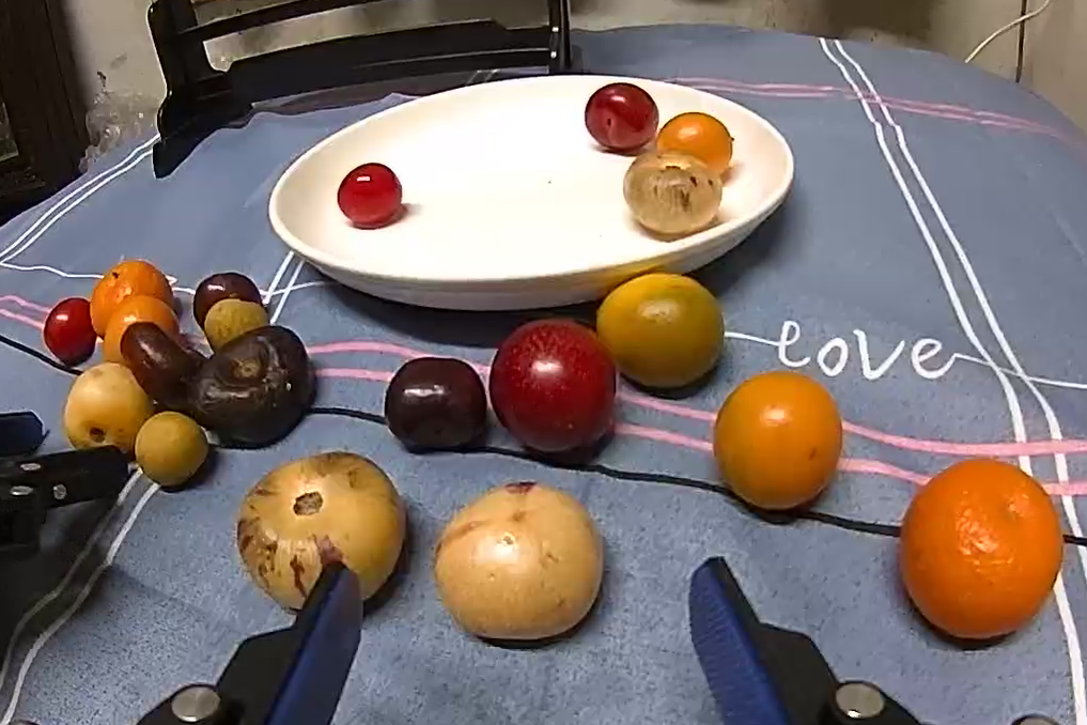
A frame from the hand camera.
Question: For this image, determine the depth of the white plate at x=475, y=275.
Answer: Roughly 0.215 metres.

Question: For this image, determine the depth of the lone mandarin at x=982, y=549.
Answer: Roughly 0.122 metres.

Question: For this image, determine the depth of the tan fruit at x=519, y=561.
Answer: Roughly 0.145 metres.

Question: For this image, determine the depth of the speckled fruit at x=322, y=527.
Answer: Roughly 0.155 metres.

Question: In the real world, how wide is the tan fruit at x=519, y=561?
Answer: Around 0.040 metres, I'd say.

